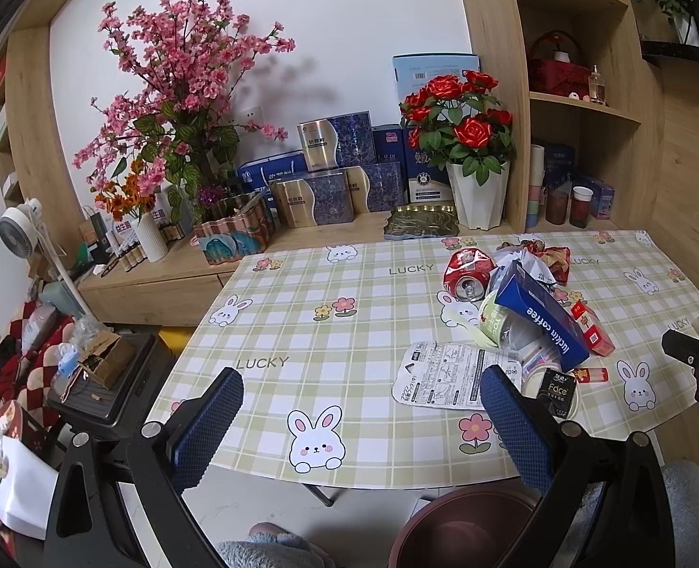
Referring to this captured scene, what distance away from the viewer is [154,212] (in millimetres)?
1098

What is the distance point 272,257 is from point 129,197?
73.7 centimetres

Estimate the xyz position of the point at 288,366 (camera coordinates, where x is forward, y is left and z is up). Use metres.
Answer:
(0.441, 0.097, -0.130)

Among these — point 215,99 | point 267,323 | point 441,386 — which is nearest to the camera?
point 441,386

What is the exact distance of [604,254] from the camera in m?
0.513

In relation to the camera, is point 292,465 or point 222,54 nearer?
point 292,465

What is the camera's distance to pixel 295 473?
0.295 m

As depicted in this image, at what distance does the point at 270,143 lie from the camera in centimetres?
98.5

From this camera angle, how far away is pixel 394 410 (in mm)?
350

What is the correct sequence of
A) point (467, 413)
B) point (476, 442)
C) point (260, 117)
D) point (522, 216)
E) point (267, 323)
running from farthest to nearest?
point (260, 117) > point (522, 216) > point (267, 323) > point (467, 413) > point (476, 442)

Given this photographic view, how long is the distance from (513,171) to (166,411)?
935 millimetres

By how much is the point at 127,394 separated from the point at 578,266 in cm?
132.8

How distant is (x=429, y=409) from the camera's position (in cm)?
33.9

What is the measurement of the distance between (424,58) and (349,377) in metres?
0.891

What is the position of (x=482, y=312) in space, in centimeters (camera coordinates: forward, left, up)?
(39.1, -19.2, -4.1)

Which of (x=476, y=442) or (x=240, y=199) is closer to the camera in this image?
(x=476, y=442)

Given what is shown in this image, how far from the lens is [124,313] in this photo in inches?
42.39

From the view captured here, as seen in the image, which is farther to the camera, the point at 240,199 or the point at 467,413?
the point at 240,199

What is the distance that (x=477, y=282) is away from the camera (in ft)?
1.510

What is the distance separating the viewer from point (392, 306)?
0.516 meters

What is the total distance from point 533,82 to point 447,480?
41.23 inches

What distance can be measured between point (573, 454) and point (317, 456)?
325 mm

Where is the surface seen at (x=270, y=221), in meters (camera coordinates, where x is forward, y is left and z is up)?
(0.928, 0.261, 0.205)
